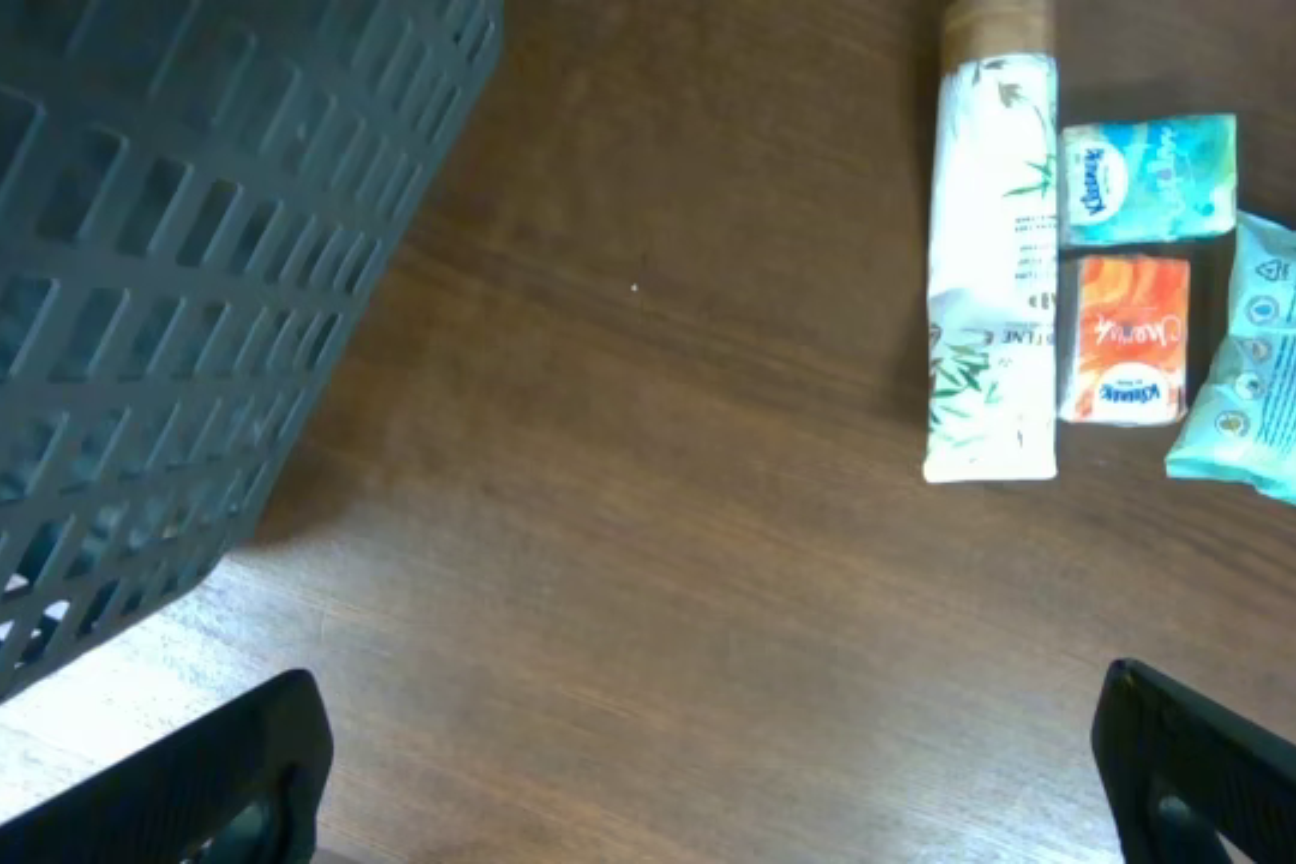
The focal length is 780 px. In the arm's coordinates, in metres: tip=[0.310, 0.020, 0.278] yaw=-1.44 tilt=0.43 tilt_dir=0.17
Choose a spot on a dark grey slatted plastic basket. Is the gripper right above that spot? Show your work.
Dark grey slatted plastic basket: pixel (200, 142)
Going straight down, the gripper lands at: (726, 485)
Error right in the image ~ -0.136 m
Error up in the image ~ 0.104 m
Image right, in the arm's axes = (cos(yaw), sin(yaw)) = (cos(-1.44), sin(-1.44)) = (0.130, -0.991)
Image up, in the arm's axes = (-sin(yaw), cos(yaw)) = (0.991, 0.130)
Move = error right * image right + error up * image up = -0.136 * (0.130, -0.991) + 0.104 * (0.991, 0.130) = (0.085, 0.148) m
Target = tip + move = (0.310, 0.020) + (0.085, 0.148) = (0.395, 0.168) m
Length of the move = sqrt(0.085**2 + 0.148**2) = 0.171 m
Lined up (within 0.02 m)? 0.171 >= 0.02, so no
